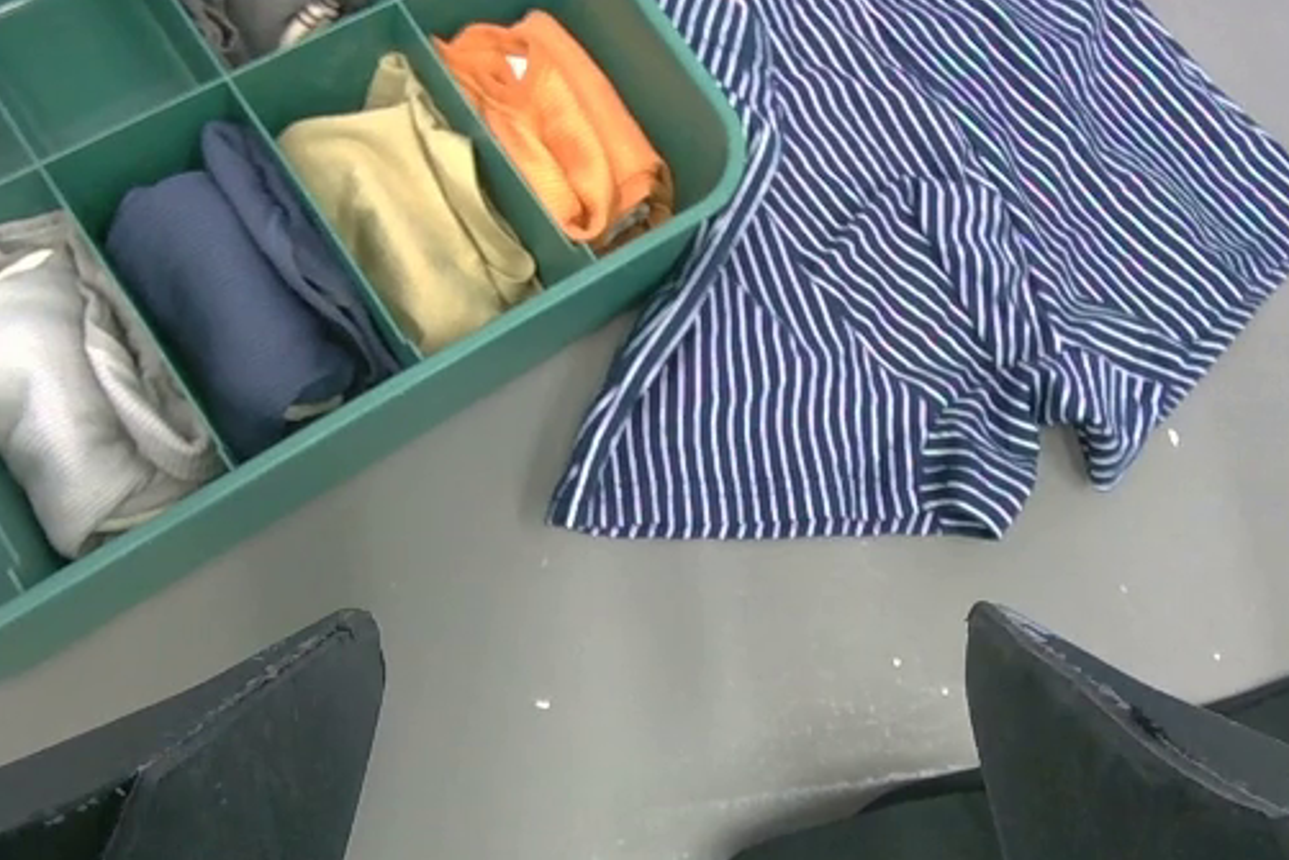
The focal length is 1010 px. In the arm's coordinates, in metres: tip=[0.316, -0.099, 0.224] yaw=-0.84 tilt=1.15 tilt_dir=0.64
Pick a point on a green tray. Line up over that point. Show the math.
Green tray: pixel (19, 70)
Where the gripper would land: (564, 716)
Offset right in the picture ≈ -0.201 m
Offset up in the picture ≈ 0.222 m
Picture right, in the arm's axes = (cos(yaw), sin(yaw)) = (cos(-0.84), sin(-0.84)) = (0.667, -0.745)
Picture up, in the arm's axes = (-sin(yaw), cos(yaw)) = (0.745, 0.667)
Move = offset right × picture right + offset up × picture up = -0.201 × (0.667, -0.745) + 0.222 × (0.745, 0.667) = (0.031, 0.298) m
Goal = tip + move = (0.316, -0.099) + (0.031, 0.298) = (0.347, 0.199) m
Distance to move = √(0.031² + 0.298²) = 0.300 m
Lined up before moving (within 0.02 m)? 0.300 ≥ 0.02, so no
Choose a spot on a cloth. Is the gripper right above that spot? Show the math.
Cloth: pixel (29, 335)
Where the gripper would land: (564, 716)
Offset right in the picture ≈ -0.161 m
Offset up in the picture ≈ 0.103 m
Picture right, in the arm's axes = (cos(yaw), sin(yaw)) = (cos(-0.84), sin(-0.84)) = (0.667, -0.745)
Picture up, in the arm's axes = (-sin(yaw), cos(yaw)) = (0.745, 0.667)
Move = offset right × picture right + offset up × picture up = -0.161 × (0.667, -0.745) + 0.103 × (0.745, 0.667) = (-0.031, 0.189) m
Goal = tip + move = (0.316, -0.099) + (-0.031, 0.189) = (0.285, 0.090) m
Distance to move = √((-0.031)² + 0.189²) = 0.192 m
Lined up (within 0.02 m)? 0.192 ≥ 0.02, so no
